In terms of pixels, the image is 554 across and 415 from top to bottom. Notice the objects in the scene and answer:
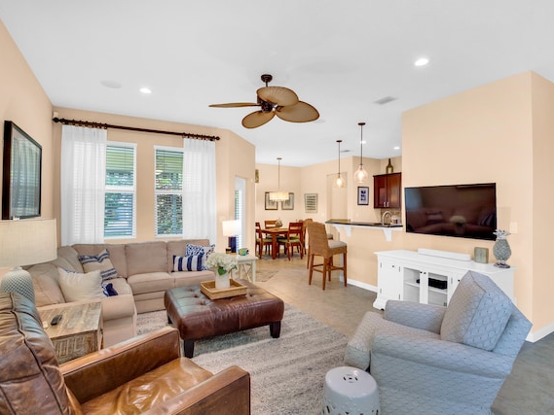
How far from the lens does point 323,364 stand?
98.5 inches

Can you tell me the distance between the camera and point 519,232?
3090 millimetres

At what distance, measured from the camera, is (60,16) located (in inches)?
82.7

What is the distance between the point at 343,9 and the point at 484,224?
107 inches

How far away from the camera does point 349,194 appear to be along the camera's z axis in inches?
314

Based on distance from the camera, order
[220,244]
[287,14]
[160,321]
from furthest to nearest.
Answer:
[220,244] > [160,321] > [287,14]

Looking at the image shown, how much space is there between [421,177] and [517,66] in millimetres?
1511

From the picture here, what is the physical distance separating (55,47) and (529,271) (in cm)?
501

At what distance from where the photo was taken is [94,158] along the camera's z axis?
13.6 feet

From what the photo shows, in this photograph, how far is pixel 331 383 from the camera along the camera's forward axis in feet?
5.33

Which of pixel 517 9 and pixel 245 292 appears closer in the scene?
pixel 517 9

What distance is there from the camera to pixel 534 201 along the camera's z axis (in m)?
3.01

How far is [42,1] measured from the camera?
194cm

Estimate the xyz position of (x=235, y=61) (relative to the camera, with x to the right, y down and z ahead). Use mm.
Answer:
(-403, -1395, 2770)

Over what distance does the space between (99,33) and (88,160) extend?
2332mm

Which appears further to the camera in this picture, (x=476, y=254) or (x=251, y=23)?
(x=476, y=254)

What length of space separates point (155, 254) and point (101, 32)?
2821 mm

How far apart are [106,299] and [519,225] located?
4.09 metres

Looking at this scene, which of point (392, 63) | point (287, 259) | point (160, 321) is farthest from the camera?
point (287, 259)

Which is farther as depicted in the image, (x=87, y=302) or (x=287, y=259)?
(x=287, y=259)

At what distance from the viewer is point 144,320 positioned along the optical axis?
341cm

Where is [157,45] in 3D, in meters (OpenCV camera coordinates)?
(-1.04, -1.41, 2.50)

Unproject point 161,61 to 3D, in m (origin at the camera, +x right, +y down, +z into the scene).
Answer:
(-1.13, -1.42, 2.79)
